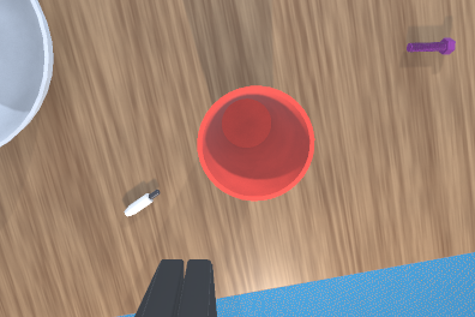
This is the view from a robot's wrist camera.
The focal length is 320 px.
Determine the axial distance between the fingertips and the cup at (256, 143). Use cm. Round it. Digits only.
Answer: 20
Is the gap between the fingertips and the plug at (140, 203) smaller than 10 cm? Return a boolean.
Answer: false
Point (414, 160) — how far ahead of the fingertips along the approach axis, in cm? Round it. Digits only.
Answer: 20
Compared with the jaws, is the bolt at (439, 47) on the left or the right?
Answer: right
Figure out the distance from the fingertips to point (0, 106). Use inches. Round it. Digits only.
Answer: 11
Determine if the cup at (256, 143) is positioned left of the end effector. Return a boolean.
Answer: false
